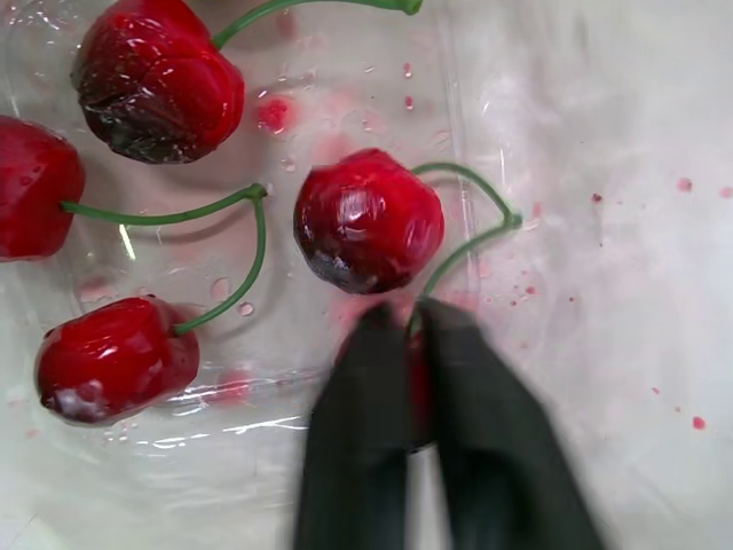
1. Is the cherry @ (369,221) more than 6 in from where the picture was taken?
No.
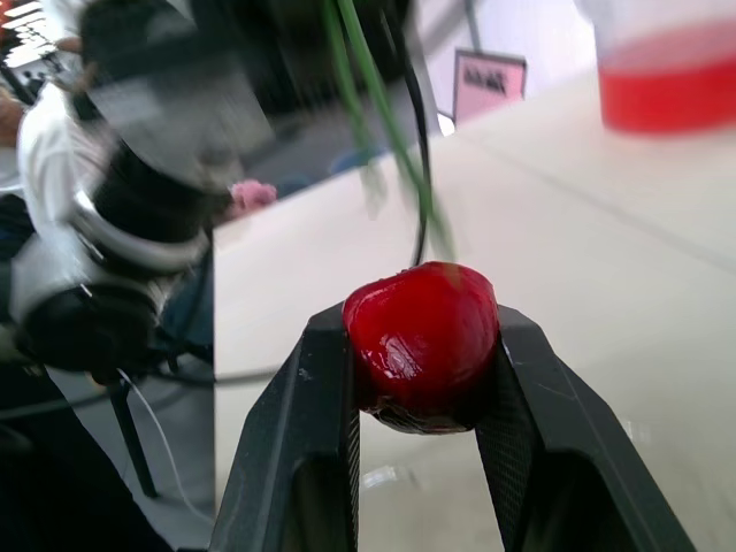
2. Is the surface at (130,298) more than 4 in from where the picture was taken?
Yes.
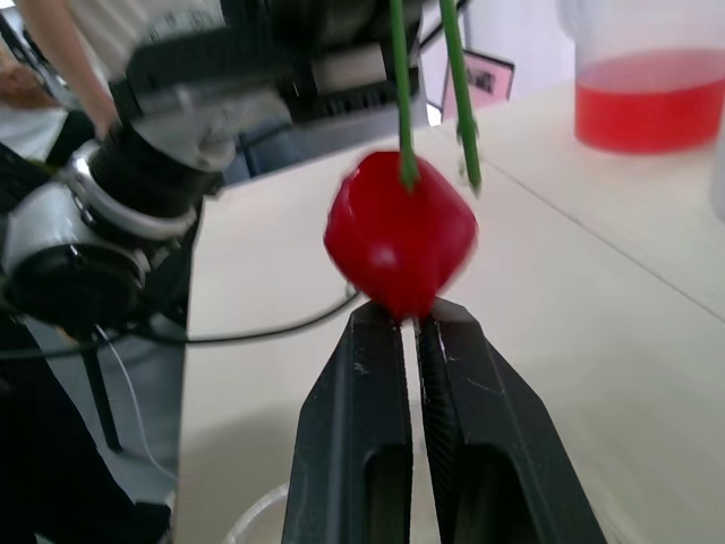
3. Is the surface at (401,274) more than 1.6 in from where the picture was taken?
Yes.
